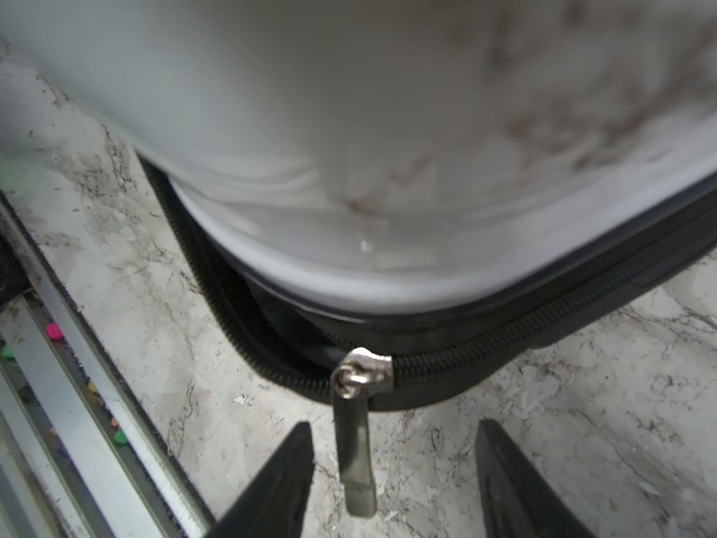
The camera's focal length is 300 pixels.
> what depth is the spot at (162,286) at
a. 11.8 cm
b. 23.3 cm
b. 23.3 cm
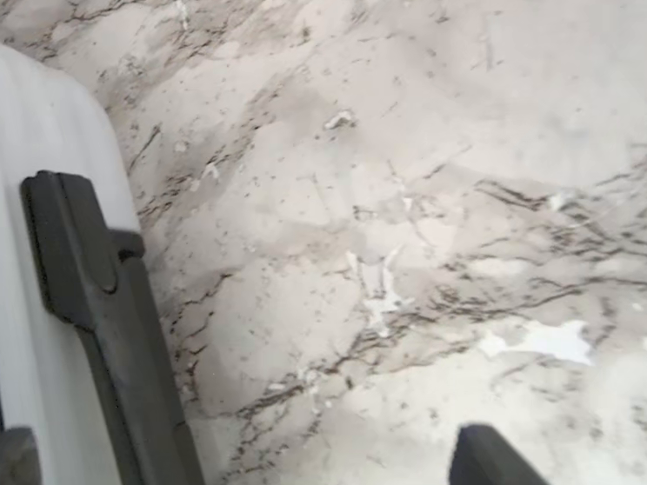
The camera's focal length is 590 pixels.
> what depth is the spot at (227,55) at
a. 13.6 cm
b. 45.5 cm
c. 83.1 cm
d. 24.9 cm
d. 24.9 cm
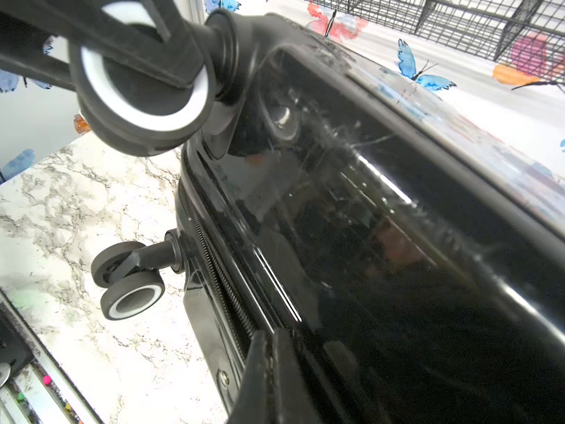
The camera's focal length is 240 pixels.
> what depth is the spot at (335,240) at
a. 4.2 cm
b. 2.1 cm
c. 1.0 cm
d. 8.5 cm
d. 8.5 cm
